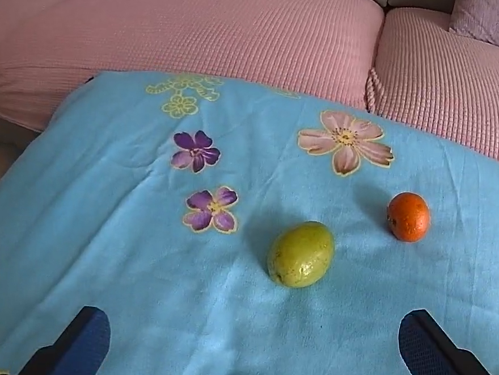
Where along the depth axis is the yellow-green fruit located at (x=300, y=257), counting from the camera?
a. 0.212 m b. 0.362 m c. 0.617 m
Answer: a. 0.212 m
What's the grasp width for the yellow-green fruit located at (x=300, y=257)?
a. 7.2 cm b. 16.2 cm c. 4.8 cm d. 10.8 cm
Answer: c. 4.8 cm
